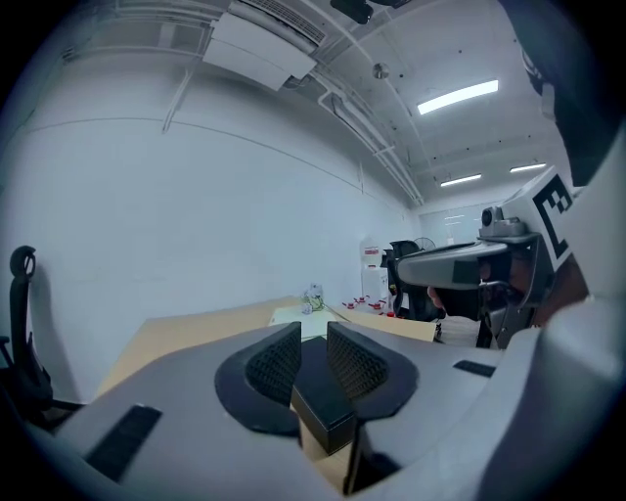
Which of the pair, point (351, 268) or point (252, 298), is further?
point (351, 268)

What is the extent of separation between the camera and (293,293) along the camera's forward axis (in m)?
1.253

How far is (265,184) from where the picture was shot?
1167mm

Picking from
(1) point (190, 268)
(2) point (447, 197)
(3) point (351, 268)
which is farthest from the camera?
(2) point (447, 197)

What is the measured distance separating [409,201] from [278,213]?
199.94 inches

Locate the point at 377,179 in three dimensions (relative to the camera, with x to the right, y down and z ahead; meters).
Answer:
(1.331, -1.472, 2.831)

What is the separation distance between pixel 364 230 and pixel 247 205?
1.706 meters

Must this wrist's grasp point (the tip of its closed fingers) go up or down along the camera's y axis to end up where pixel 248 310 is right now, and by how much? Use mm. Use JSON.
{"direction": "down", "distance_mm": 325}

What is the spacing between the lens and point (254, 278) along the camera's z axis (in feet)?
3.415

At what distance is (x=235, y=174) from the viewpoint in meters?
0.997

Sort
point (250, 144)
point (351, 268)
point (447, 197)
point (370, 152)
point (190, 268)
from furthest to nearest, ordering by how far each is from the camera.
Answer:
point (447, 197) → point (370, 152) → point (351, 268) → point (250, 144) → point (190, 268)

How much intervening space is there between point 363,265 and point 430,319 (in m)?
1.097

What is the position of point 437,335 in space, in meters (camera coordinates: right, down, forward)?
(1.444, 1.010, 1.283)

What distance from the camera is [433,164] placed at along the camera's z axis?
128.83 inches

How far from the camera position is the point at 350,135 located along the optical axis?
2.340 m

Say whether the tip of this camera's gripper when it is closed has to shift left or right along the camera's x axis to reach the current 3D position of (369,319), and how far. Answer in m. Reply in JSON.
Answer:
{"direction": "right", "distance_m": 0.237}

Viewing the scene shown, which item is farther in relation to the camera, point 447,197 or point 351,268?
point 447,197

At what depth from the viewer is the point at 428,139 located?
246.5 centimetres

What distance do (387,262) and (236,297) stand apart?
1440 mm

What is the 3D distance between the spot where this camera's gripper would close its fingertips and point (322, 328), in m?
0.382

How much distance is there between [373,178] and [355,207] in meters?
1.172

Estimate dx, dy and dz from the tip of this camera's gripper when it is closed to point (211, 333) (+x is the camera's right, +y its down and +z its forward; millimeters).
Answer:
(-439, 303, 391)

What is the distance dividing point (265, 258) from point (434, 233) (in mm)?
5111

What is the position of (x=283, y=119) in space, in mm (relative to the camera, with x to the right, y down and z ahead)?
(-350, -1462, 1341)

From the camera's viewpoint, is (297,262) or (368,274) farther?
(368,274)

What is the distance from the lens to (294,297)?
1.132m

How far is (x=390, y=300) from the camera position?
186.7cm
